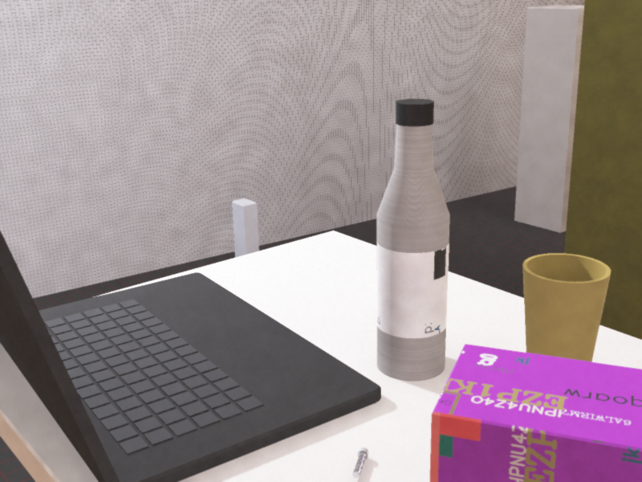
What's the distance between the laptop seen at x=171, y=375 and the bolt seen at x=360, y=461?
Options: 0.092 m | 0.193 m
0.193 m
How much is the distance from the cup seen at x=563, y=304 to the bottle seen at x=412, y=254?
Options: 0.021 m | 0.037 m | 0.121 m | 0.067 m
0.121 m
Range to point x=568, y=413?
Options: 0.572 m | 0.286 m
0.286 m
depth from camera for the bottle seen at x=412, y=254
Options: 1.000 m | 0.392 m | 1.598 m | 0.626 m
0.626 m
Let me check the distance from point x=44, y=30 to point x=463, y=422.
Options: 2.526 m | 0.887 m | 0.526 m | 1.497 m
2.526 m
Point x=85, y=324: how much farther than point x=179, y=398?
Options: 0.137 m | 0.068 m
0.137 m
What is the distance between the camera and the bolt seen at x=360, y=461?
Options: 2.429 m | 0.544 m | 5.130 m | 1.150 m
0.544 m
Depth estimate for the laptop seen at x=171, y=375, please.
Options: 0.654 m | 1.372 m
0.654 m
